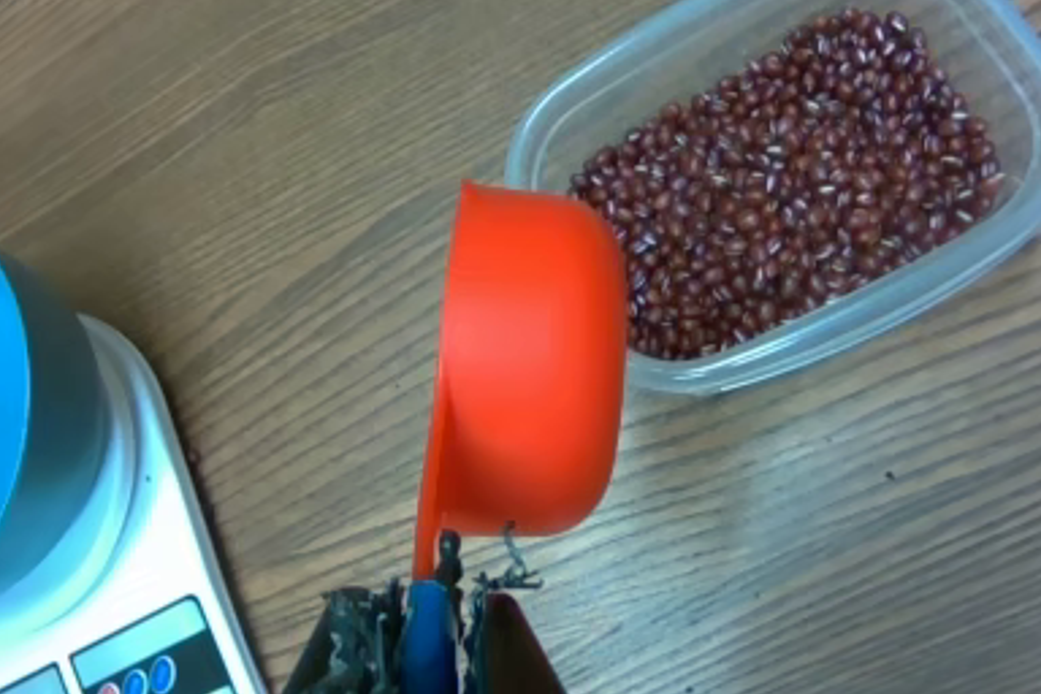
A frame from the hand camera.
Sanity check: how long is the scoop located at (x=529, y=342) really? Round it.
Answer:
2 inches
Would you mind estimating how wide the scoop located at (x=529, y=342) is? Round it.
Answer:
1 inch
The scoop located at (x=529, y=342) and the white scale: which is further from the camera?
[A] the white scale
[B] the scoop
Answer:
[A] the white scale
